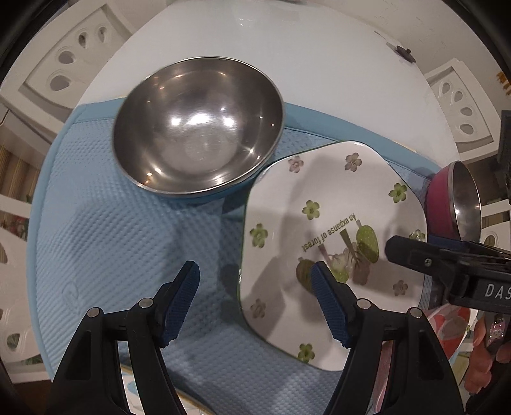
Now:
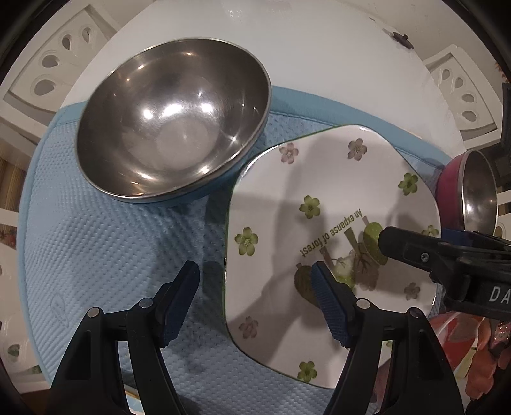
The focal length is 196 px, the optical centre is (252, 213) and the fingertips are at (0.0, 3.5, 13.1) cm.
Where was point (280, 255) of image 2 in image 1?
[285, 249]
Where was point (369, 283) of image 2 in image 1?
[361, 278]
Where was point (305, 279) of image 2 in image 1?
[306, 272]
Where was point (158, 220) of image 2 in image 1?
[179, 215]
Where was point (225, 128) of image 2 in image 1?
[242, 140]
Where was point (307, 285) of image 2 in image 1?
[307, 276]
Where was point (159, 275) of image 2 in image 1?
[173, 267]
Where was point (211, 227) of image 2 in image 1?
[226, 223]
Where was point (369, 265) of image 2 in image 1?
[361, 262]
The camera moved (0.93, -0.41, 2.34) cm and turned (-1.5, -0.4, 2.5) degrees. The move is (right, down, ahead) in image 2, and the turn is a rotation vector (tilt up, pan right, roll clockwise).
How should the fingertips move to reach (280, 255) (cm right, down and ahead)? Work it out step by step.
Match in image 1: (285, 249)
Lens distortion: small
With the camera's turn undone = (285, 249) rotated by (1.5, 0.4, -2.5) degrees = (288, 242)
Shift in y = 242 − 255 = -13 px
Pixels from centre = 242 − 213 = 29 px
Depth = (focal length × move down − pixels from centre × move ahead) / shift = (196 × (-0.41) − 29 × 2.34) / (-13) = (-80.36 − 67.86) / (-13) = -148.22 / (-13) = 11.4 cm
Right of the camera = (x − centre x) × depth / focal length = (280 − 252) × 11.4 / 196 = 1.6 cm
Down from the camera = (y − centre y) × depth / focal length = (255 − 213) × 11.4 / 196 = 2.4 cm
From the fingertips = (right, down, depth) − fingertips = (1.6, 2.4, 11.4) − (0.0, 3.5, 13.1) = (1.6, -1.1, -1.7) cm
If I closed now, would that point be between the fingertips? maybe
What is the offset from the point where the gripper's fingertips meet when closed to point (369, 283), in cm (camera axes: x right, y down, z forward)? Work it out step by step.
Match in image 1: (361, 278)
Lens distortion: too large to triangulate
Depth by eye ≈ 12.2 cm
Right of the camera ≈ 8.9 cm
Down from the camera ≈ 5.3 cm
From the fingertips = (right, down, depth) − fingertips = (8.9, 5.3, 12.2) − (0.0, 3.5, 13.1) = (8.9, 1.8, -0.9) cm
If I closed now, would that point be between the fingertips? no
